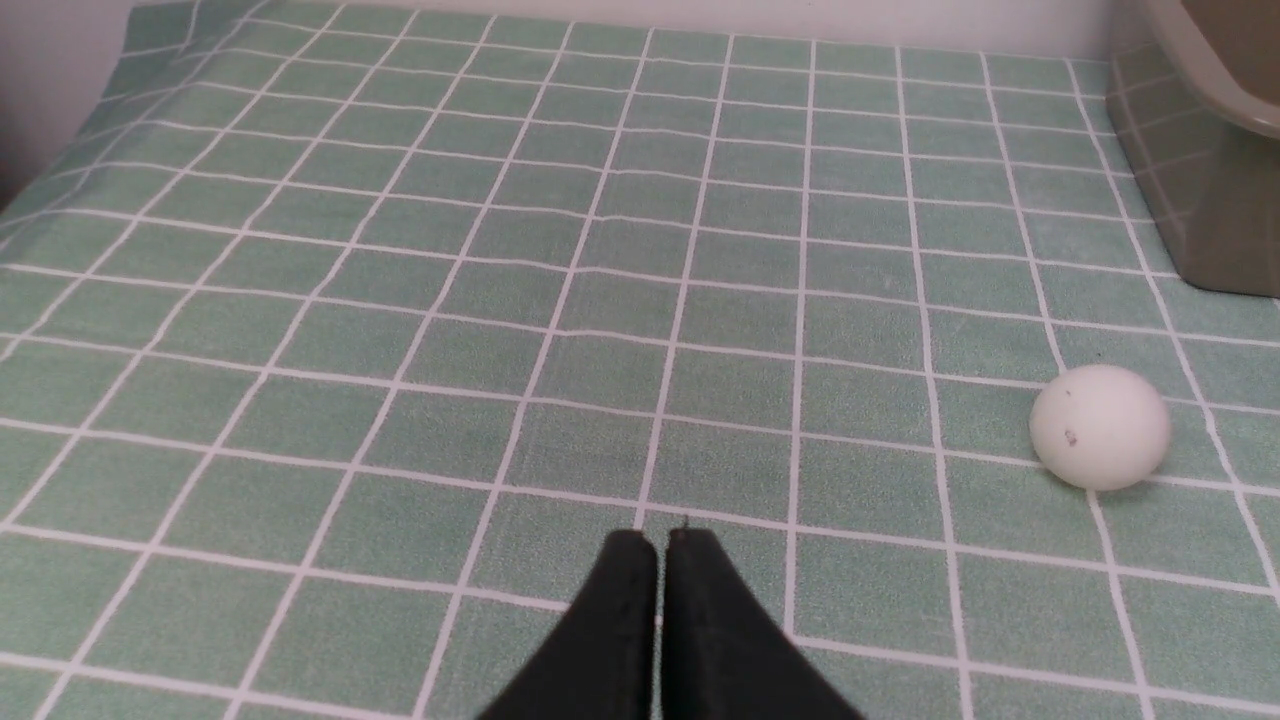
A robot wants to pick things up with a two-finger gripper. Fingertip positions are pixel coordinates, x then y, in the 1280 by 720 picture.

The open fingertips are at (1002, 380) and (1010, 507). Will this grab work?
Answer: No

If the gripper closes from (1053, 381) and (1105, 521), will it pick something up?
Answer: Yes

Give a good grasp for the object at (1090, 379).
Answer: [[997, 403], [1185, 496]]

